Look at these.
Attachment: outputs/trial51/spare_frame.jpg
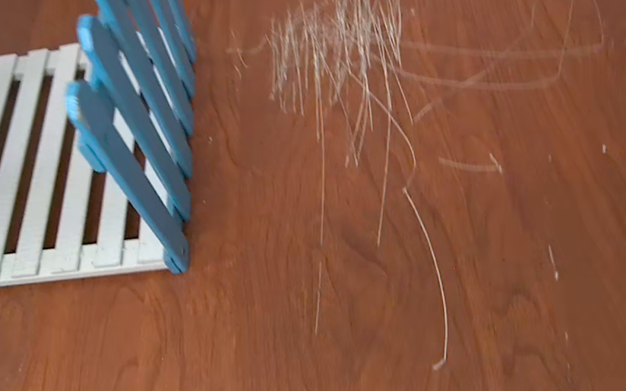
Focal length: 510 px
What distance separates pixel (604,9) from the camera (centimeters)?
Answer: 44.7
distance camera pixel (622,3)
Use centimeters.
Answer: 44.9
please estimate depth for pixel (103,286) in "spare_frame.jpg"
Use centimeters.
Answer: 36.1
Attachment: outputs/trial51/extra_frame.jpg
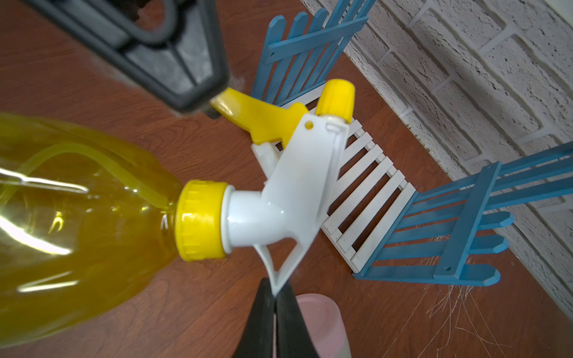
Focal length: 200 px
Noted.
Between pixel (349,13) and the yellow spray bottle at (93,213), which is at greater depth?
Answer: pixel (349,13)
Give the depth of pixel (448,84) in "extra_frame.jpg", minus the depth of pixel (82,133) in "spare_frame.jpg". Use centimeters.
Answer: 20.4
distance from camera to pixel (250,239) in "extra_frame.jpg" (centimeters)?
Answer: 8.4
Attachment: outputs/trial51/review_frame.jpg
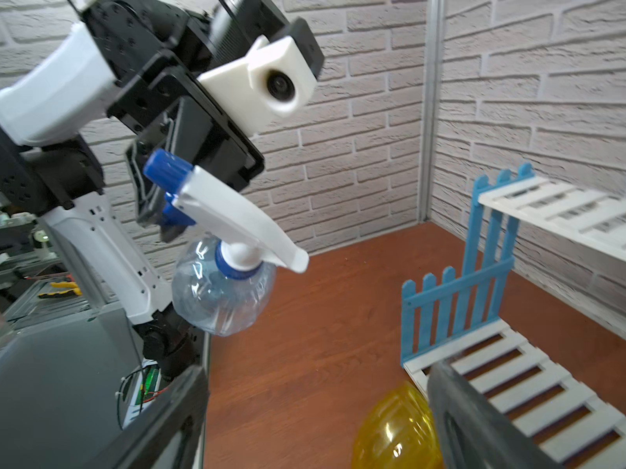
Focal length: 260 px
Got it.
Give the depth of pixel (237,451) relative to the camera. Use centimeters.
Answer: 39.5
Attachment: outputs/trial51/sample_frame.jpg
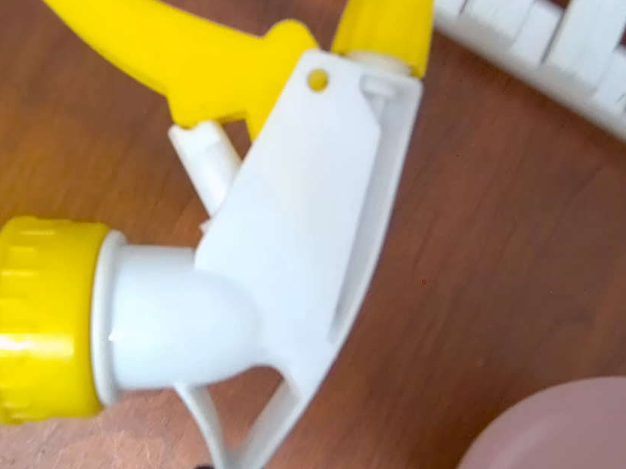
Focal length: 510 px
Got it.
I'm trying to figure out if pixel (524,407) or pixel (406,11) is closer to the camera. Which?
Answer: pixel (406,11)
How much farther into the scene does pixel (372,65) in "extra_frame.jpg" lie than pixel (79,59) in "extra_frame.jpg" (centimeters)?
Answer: 21.6
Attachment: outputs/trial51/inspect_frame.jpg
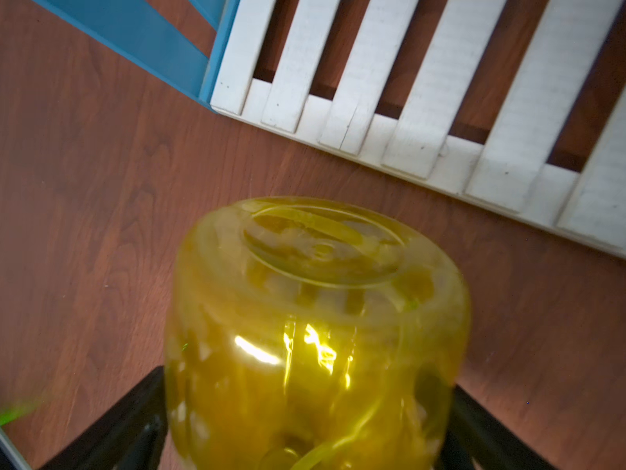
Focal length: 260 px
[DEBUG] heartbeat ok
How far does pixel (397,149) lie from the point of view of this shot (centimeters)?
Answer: 11.6
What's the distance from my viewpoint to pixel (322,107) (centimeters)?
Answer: 12.5
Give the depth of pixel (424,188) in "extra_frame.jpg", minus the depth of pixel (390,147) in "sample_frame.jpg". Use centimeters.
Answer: 34.0
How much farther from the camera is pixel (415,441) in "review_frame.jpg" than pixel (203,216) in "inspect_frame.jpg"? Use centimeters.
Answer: 14.5
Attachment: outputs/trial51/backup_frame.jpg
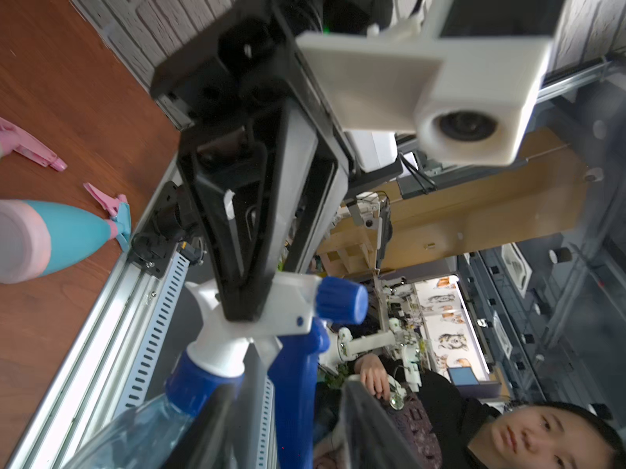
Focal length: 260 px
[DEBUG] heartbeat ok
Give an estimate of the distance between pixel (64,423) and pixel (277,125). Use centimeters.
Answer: 43.7
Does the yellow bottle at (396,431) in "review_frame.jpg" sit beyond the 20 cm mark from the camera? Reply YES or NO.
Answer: YES
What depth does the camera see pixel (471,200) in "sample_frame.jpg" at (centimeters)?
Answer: 18.8
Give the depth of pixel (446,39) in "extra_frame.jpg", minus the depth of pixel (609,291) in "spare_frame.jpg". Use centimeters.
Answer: 7.0
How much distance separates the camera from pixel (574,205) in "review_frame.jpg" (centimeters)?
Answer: 28.4
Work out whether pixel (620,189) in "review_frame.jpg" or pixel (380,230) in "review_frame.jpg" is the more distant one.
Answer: pixel (380,230) in "review_frame.jpg"
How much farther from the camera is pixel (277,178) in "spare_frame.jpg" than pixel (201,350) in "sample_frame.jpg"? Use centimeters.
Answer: 31.1
